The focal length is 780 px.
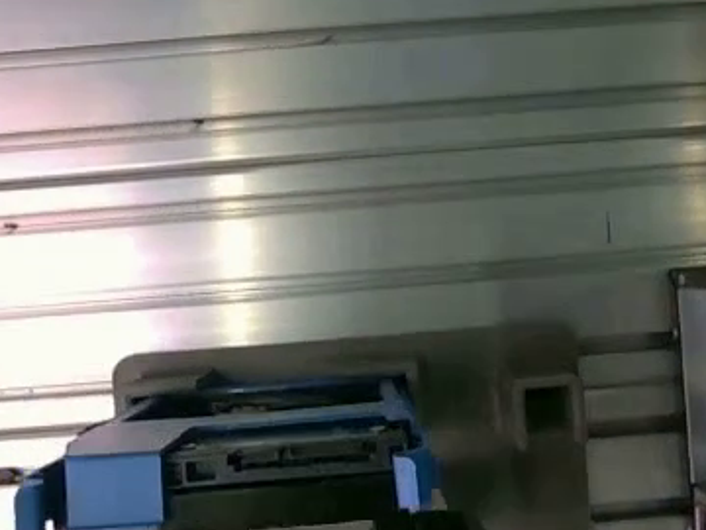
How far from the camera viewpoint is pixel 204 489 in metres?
0.218

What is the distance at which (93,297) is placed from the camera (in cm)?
37.6

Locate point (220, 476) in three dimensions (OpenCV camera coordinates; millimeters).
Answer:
(-37, 58, 218)

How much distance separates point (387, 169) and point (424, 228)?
34 mm

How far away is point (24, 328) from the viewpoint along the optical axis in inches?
14.80

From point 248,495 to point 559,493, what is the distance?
19.9cm

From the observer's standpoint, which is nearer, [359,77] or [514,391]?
[514,391]

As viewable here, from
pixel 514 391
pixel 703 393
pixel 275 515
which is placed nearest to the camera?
pixel 275 515

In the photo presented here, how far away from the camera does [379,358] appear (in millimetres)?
368

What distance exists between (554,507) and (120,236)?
24.3 centimetres

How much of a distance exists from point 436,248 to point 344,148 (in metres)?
0.066

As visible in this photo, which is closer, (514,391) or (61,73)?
(514,391)

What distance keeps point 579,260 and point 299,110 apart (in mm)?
154

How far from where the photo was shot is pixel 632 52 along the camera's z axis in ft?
1.233

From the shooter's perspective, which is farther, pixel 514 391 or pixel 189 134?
pixel 189 134

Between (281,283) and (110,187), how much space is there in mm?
95

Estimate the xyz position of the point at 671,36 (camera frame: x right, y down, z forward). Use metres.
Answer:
(0.157, -0.112, 0.376)

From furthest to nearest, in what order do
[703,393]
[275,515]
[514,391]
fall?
1. [703,393]
2. [514,391]
3. [275,515]

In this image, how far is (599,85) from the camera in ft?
1.233

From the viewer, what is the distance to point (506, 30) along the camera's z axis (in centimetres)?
37.7

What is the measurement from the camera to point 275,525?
0.217 meters

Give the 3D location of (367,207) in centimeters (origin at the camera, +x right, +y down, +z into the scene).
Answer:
(0.7, -2.8, 37.6)

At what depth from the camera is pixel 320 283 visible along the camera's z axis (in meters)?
0.375
